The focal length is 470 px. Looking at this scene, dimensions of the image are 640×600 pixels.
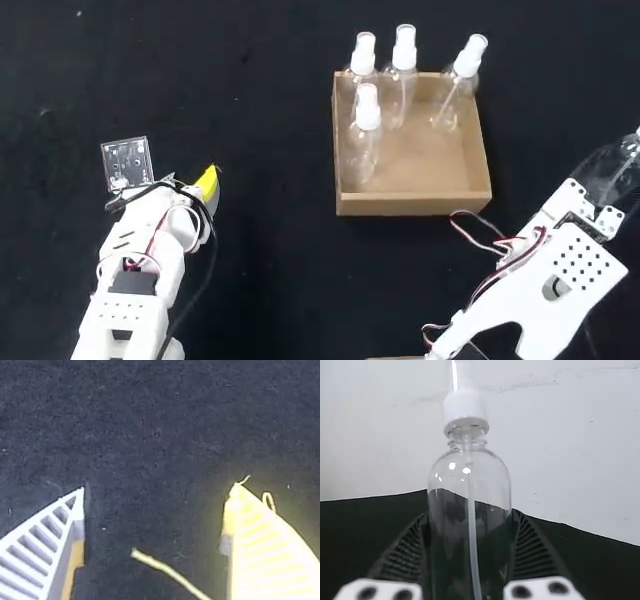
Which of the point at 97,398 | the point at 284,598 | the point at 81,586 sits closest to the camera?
the point at 284,598

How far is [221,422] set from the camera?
0.689 ft

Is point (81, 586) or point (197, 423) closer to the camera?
point (81, 586)

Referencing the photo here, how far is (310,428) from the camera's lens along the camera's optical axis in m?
0.220

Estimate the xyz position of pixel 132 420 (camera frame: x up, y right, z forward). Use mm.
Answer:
(25, -12, 200)

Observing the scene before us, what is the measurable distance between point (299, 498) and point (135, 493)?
0.071 meters

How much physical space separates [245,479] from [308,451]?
0.116 feet

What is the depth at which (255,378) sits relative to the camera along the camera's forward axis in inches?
8.80

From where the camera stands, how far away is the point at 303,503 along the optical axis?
20.4 cm

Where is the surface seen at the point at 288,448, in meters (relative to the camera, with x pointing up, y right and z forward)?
(0.014, 0.057, 0.212)

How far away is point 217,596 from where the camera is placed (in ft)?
0.591

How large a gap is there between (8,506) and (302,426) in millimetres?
134

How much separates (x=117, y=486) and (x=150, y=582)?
38mm

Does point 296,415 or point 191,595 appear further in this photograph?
point 296,415

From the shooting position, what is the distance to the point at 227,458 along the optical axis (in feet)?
0.669

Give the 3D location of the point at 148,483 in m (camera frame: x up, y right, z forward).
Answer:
(-0.001, -0.005, 0.191)

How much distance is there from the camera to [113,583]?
0.568 ft

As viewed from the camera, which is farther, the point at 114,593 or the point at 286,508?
the point at 286,508

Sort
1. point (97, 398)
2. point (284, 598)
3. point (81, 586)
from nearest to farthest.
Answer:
point (284, 598) → point (81, 586) → point (97, 398)

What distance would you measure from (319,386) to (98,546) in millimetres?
134

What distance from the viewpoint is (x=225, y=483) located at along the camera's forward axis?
0.652 feet

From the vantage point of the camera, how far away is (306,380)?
0.230m
